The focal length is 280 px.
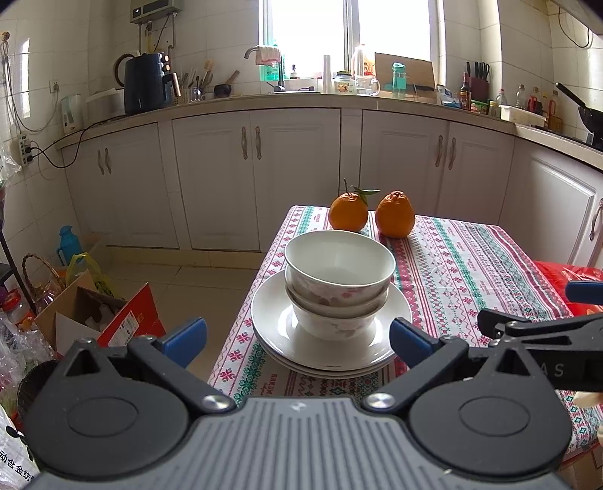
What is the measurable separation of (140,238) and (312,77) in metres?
1.356

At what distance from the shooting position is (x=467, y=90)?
3.895ft

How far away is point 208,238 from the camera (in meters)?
1.389

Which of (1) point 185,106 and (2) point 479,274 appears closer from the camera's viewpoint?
(2) point 479,274

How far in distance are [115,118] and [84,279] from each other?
87.8 cm

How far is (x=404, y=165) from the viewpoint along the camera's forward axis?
3.628ft

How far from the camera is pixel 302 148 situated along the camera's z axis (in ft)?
3.674

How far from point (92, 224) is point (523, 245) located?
2347 millimetres

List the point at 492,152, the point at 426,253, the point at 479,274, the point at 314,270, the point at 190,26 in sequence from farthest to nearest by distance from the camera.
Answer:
the point at 190,26 > the point at 492,152 > the point at 426,253 > the point at 479,274 > the point at 314,270

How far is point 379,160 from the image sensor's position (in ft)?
3.648

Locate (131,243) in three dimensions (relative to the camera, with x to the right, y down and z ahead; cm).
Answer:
(-98.8, -5.9, 145.6)

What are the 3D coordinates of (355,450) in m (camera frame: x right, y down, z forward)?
(0.010, 0.035, 0.041)

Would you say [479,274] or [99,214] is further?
[99,214]

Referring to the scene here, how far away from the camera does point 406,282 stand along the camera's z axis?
1.383ft

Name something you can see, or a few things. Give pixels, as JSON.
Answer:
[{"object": "window", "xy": [347, 38]}]

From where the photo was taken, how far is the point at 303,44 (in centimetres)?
134.1

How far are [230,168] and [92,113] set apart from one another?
92.1cm

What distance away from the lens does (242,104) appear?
1.022m
